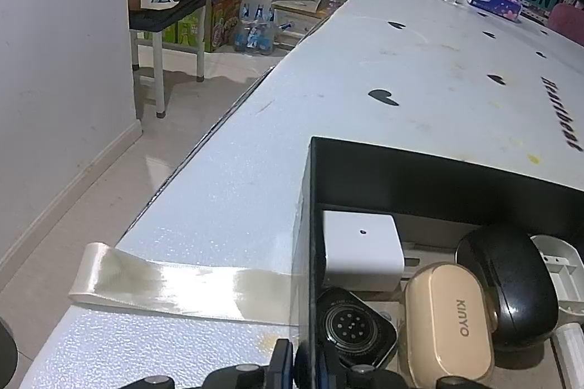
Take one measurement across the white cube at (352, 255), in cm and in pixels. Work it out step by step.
Physical size ~ 4.2 cm
Opposite edges: (324, 255), (404, 257)
Apparent size = sqrt((404 - 324)**2 + (257 - 255)**2) = 80 px
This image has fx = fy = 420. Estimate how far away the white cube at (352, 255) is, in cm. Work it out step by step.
Depth = focal length * physical size / apparent size = 420 * 4.2 / 80 = 22.1 cm
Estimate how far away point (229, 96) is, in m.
1.682
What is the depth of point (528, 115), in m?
0.433
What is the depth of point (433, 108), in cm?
38.9
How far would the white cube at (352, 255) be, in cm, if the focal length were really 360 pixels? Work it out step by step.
Depth = focal length * physical size / apparent size = 360 * 4.2 / 80 = 18.9 cm
